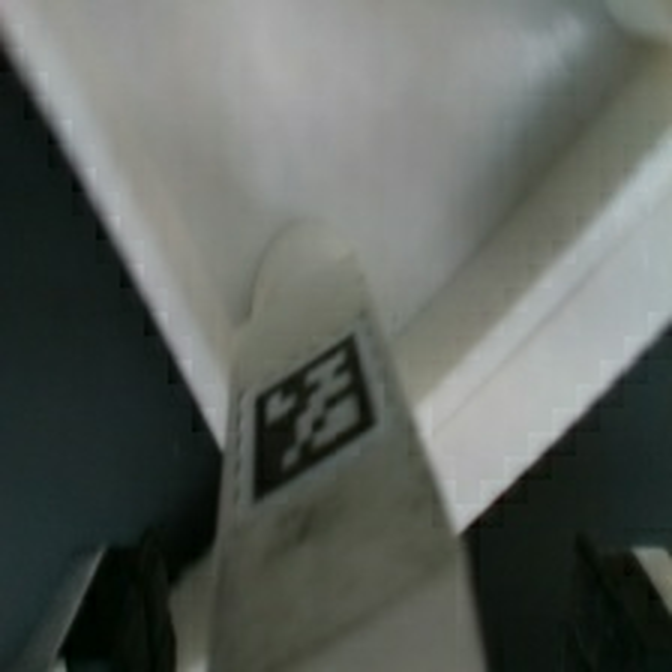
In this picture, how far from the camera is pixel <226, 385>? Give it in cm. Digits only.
11.2
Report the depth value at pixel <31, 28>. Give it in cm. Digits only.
8.9
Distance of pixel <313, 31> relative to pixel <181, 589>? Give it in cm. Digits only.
10.5
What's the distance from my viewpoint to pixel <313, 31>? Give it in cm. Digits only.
12.3
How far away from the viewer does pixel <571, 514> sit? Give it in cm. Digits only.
17.3
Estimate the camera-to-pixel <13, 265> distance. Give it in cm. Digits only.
12.5
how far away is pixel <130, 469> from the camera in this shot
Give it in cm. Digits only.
14.3
